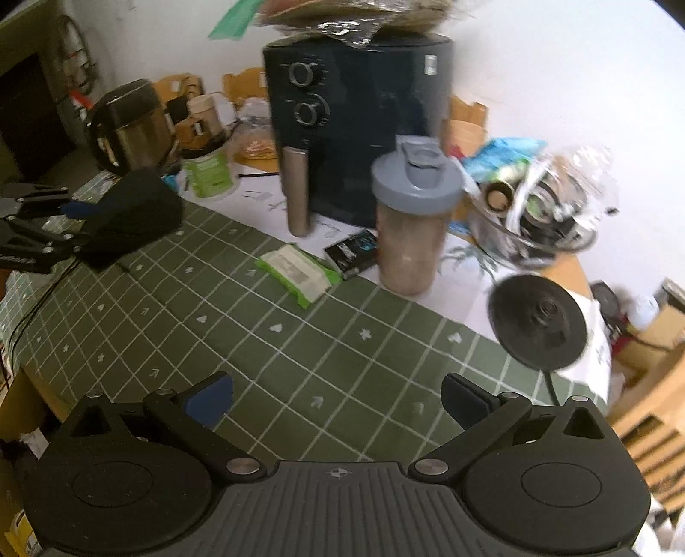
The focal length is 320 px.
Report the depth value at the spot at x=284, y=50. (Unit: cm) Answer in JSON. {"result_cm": 29.7}
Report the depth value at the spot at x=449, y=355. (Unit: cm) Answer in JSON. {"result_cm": 33.9}
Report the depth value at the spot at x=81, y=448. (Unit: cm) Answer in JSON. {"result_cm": 5.0}
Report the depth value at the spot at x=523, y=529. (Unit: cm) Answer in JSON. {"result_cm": 3.8}
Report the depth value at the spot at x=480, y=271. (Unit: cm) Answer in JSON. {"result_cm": 40.8}
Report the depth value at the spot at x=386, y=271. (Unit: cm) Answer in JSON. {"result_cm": 36.5}
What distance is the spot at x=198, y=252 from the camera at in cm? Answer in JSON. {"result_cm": 46.9}
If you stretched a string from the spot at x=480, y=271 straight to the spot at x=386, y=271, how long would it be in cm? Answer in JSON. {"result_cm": 14.6}
